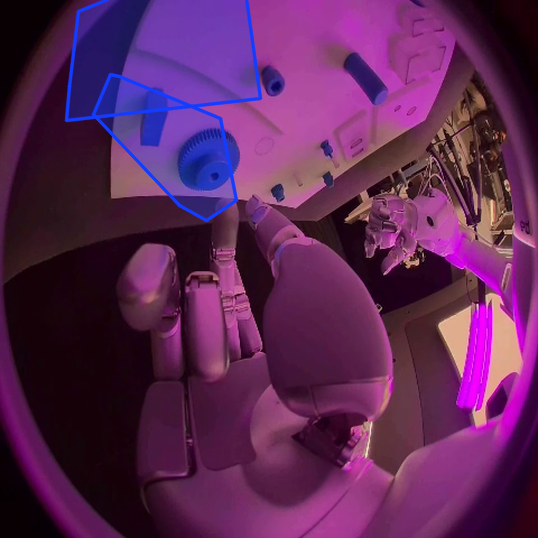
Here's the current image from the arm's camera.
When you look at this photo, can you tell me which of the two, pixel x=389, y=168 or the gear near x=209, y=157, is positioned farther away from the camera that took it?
pixel x=389, y=168
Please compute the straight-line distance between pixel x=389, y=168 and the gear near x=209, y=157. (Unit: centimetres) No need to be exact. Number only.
63
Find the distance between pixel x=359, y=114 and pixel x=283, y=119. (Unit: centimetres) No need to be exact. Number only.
12
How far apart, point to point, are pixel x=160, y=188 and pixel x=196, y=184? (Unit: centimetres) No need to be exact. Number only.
4
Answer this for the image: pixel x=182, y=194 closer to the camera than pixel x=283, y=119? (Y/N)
N.
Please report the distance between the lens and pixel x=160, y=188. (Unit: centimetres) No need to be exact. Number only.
12
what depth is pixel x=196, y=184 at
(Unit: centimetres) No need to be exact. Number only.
12
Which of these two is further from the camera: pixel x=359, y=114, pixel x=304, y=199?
pixel x=304, y=199
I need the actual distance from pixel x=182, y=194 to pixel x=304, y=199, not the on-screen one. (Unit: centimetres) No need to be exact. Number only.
30
